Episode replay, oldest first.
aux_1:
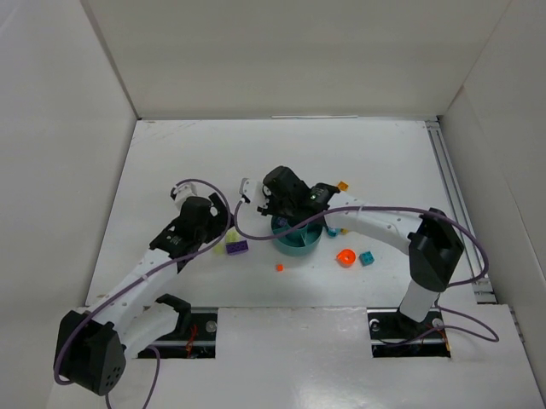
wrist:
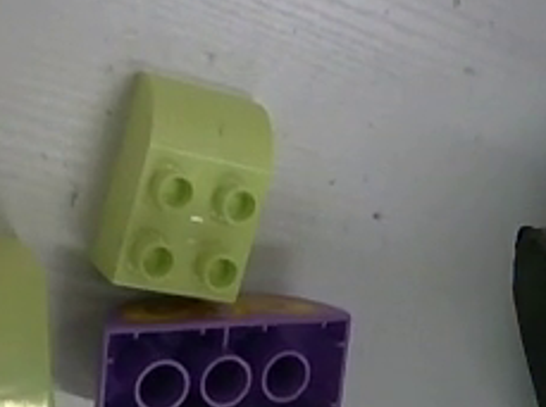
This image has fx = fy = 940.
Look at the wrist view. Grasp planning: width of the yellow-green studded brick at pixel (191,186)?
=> about 38 mm
